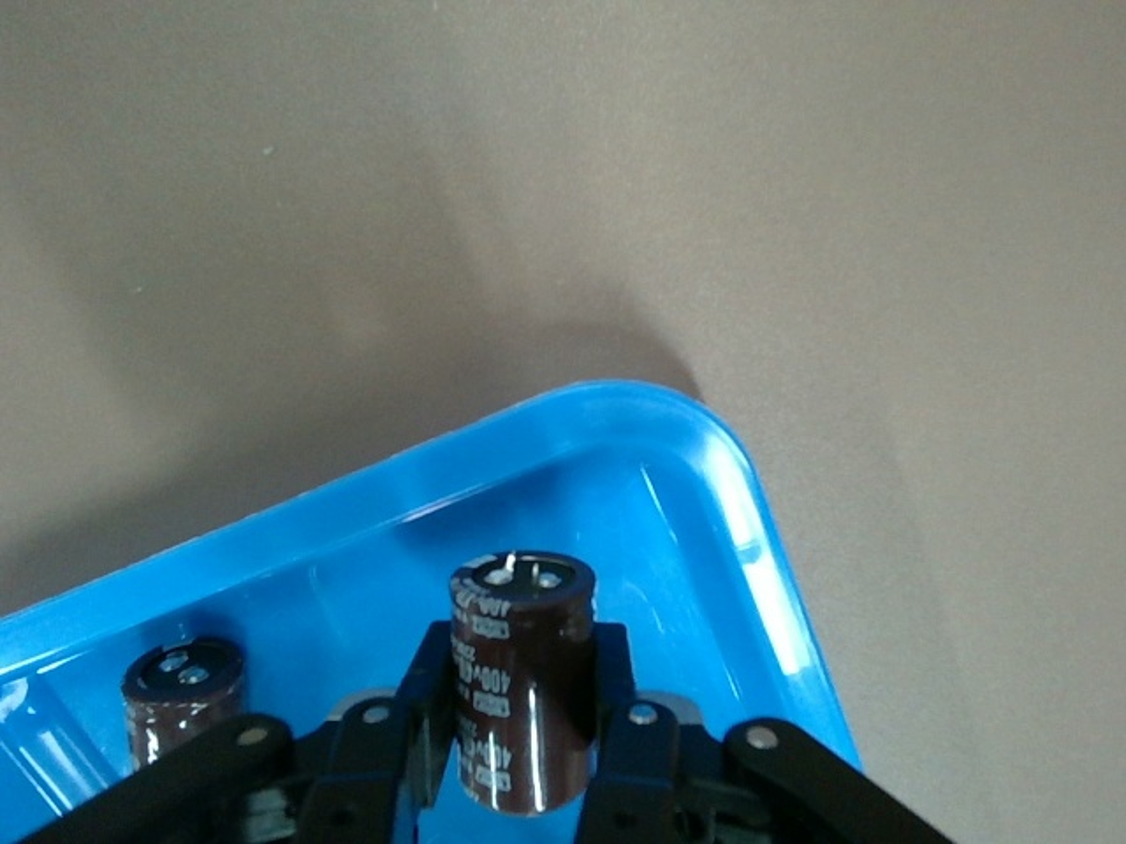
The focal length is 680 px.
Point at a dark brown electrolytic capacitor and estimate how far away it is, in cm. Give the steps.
Location: (525, 677)
Opposite edges: (456, 683), (595, 683)
Size in pixels = 595 − 456 = 139 px
Physical size ≈ 2.8 cm
Depth = focal length × physical size / size in pixels = 680 × 2.8 / 139 = 13.7 cm
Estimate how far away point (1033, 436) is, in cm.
18.6
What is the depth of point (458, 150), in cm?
16.4
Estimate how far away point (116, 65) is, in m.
0.158
